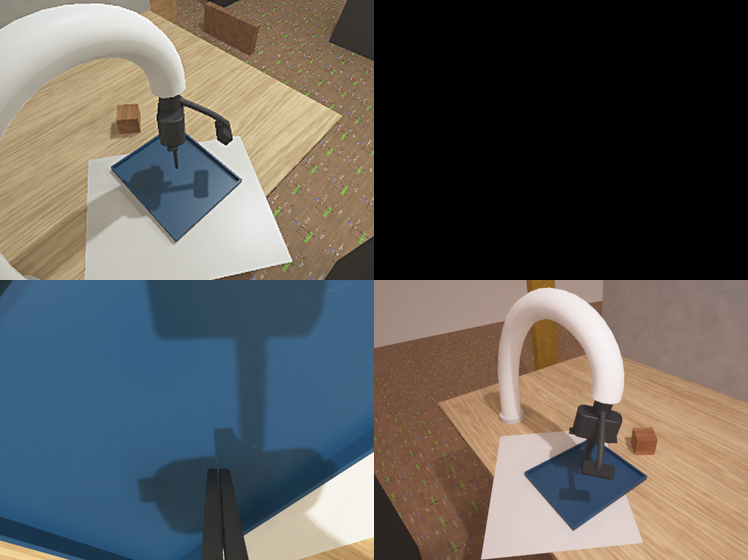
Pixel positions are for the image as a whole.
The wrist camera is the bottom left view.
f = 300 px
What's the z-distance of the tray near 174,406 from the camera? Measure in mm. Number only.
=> 160
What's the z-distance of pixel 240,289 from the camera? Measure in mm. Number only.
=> 130
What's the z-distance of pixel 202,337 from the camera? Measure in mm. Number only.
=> 140
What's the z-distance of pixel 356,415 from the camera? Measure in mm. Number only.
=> 193
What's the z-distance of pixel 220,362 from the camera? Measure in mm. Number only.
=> 150
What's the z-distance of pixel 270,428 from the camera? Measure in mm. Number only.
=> 185
